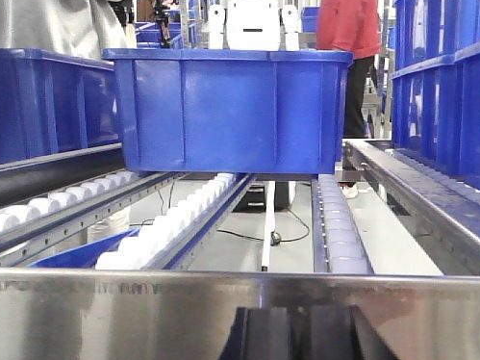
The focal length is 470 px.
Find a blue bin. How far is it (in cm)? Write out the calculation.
Pixel: (221, 110)
Edge pixels: (121, 110), (344, 112)
Apparent span = √((344 − 121)² + (112 − 110)²) = 223 px
Actual span ≈ 32.1 cm
Distance from the camera = focal length × actual span ÷ apparent span = 470 × 32.1 ÷ 223 = 67.7 cm
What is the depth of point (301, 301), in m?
0.216
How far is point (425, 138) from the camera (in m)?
0.820
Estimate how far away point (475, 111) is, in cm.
57.7
